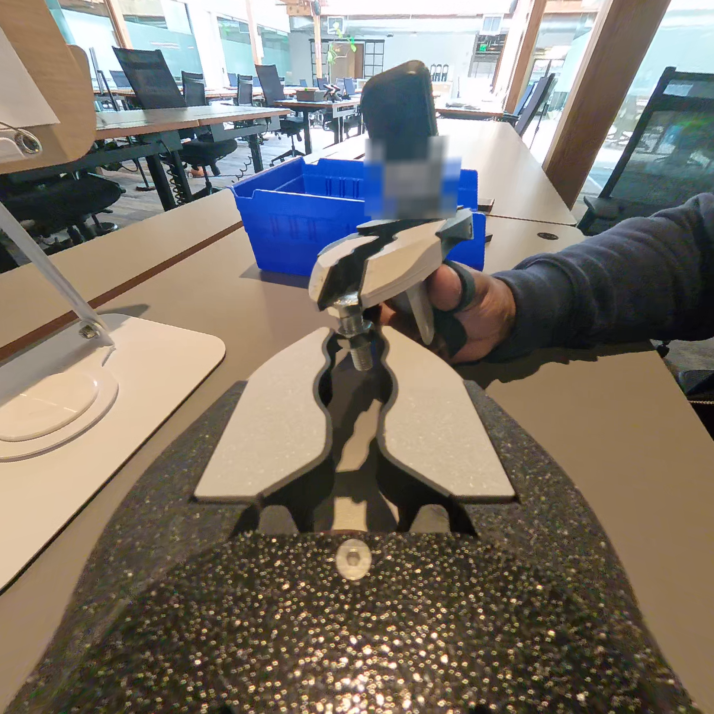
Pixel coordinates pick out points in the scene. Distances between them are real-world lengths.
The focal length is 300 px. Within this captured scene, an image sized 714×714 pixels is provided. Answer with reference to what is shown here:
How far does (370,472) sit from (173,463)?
151 mm

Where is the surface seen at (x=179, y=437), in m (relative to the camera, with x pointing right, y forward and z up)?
(-0.044, 0.075, -0.020)

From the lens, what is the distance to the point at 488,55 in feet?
15.426

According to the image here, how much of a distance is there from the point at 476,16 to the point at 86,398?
7087 mm

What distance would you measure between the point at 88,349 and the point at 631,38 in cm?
189.9

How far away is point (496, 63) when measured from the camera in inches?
186.20

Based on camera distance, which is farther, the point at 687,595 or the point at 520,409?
the point at 520,409

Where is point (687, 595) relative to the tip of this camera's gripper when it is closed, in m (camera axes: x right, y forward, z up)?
(0.172, 0.013, -0.135)

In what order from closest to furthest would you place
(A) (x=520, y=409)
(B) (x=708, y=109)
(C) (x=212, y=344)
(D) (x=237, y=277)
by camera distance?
(A) (x=520, y=409)
(C) (x=212, y=344)
(D) (x=237, y=277)
(B) (x=708, y=109)

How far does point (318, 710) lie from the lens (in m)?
0.036

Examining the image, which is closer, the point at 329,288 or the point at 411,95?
the point at 329,288

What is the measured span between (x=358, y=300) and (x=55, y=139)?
0.276 meters

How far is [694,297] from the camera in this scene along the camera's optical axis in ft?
0.897

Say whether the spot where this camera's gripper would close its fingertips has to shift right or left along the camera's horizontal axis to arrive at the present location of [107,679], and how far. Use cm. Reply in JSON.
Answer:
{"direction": "left", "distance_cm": 3.1}

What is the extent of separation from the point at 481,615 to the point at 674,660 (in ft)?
0.621

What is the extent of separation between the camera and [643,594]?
15.5 centimetres

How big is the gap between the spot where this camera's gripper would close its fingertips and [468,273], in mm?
84

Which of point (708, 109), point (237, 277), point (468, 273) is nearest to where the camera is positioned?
point (468, 273)

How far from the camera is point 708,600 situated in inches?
6.08

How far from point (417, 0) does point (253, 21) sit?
2626 millimetres

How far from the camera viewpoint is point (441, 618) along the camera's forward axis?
0.140ft

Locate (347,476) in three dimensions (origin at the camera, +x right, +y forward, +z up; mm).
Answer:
(-6, 197, -79)

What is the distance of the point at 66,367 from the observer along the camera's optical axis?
0.252 metres

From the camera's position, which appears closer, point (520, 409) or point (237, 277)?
point (520, 409)

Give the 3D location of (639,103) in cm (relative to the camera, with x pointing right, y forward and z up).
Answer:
(271.4, 287.9, 243.9)

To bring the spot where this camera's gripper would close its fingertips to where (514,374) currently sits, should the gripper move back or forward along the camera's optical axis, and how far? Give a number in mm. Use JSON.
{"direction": "forward", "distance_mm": 130}

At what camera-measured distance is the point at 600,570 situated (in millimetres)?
51
